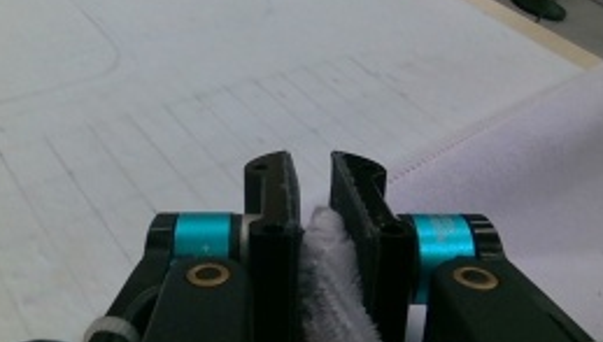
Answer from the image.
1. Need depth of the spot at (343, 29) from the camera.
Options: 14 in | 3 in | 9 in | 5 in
14 in
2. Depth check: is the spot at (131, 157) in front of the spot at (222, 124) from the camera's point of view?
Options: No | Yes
Yes
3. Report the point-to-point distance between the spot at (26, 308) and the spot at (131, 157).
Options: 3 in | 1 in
3 in
